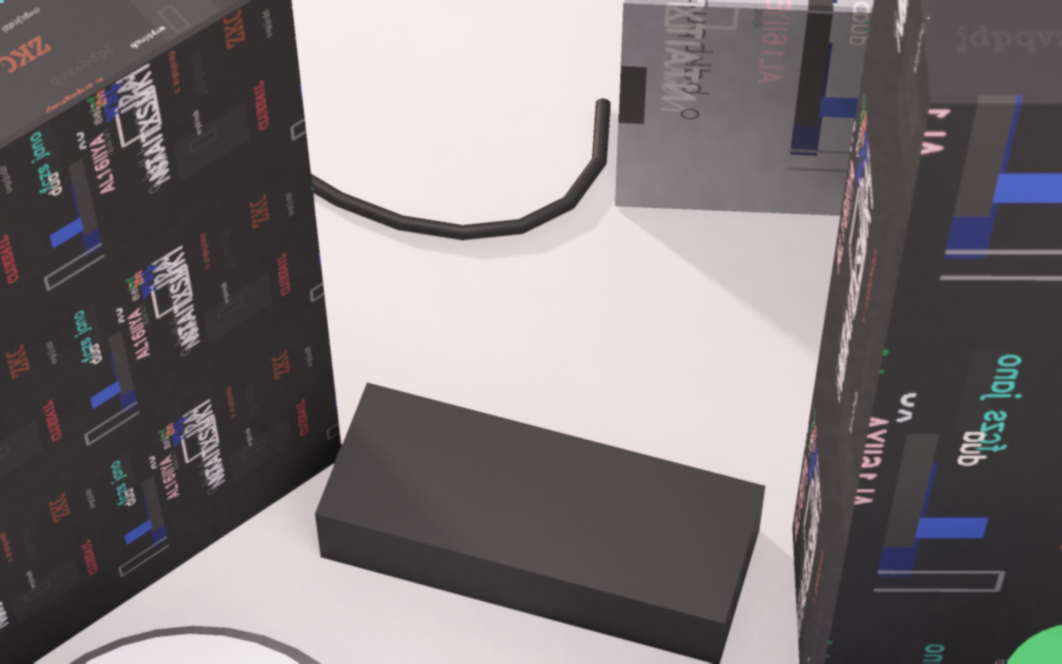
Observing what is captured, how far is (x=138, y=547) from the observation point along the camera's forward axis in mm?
598

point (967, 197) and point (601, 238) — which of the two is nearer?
point (967, 197)

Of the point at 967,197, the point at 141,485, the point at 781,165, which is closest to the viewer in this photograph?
the point at 967,197

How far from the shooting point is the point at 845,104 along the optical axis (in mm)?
631

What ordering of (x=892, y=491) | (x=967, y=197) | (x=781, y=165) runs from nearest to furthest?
(x=967, y=197), (x=892, y=491), (x=781, y=165)

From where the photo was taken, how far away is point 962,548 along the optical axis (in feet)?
1.675

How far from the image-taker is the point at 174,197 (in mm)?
517

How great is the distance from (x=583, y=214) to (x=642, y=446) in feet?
0.212

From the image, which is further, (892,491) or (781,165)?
(781,165)

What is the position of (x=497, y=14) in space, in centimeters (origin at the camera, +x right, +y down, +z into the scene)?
(-0.8, -7.8, 70.0)

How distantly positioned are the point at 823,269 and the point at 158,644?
0.186 metres

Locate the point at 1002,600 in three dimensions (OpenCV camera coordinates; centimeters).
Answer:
(8.8, 5.0, 52.7)

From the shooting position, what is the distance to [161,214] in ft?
1.699

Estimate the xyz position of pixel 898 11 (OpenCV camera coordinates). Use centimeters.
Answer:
(5.7, -4.9, 43.8)

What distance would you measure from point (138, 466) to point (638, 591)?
10.7cm

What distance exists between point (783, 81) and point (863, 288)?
148mm

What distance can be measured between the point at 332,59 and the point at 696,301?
11.2 centimetres

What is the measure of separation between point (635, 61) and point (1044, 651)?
0.202m

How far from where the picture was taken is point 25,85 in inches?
18.88

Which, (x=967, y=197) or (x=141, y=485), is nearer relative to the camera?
(x=967, y=197)

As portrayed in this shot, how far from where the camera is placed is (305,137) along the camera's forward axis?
1.743 ft

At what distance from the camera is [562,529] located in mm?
599

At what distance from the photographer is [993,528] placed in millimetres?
504
